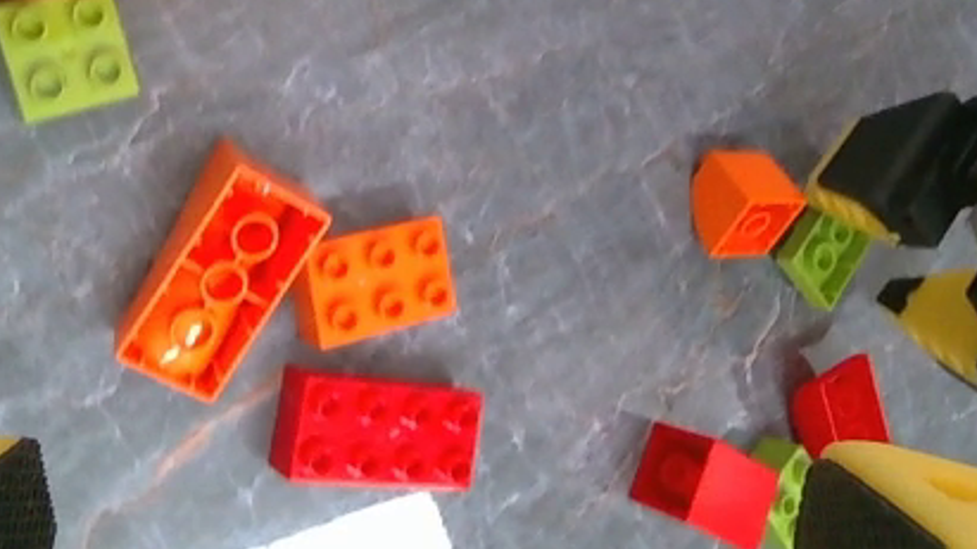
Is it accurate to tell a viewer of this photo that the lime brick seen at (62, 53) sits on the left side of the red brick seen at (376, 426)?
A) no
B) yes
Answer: B) yes
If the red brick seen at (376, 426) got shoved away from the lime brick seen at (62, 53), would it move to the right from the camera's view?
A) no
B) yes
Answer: B) yes
